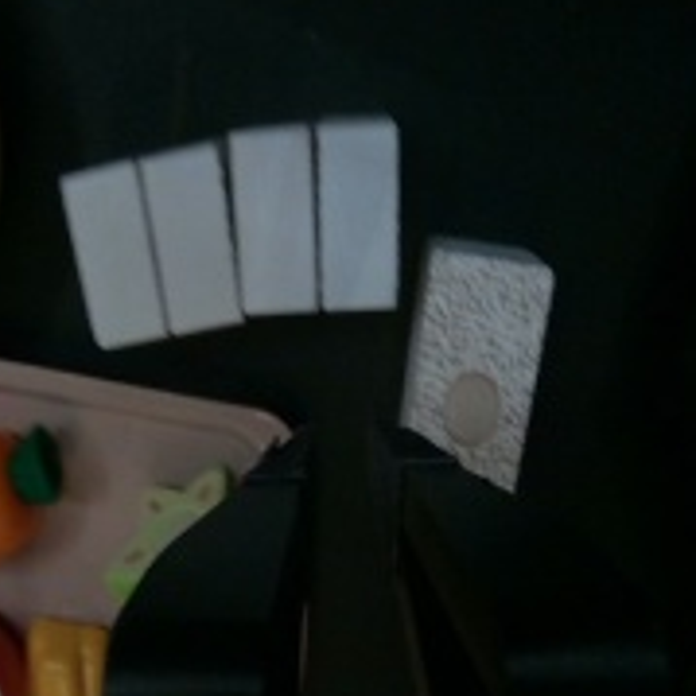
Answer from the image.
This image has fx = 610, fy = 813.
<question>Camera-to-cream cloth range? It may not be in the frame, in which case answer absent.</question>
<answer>absent</answer>
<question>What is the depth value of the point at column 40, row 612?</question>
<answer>24.2 cm.</answer>
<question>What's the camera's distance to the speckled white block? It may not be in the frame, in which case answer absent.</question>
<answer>19.5 cm.</answer>
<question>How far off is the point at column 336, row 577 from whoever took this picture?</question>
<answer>23.6 cm.</answer>
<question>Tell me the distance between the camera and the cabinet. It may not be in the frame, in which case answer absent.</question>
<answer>absent</answer>
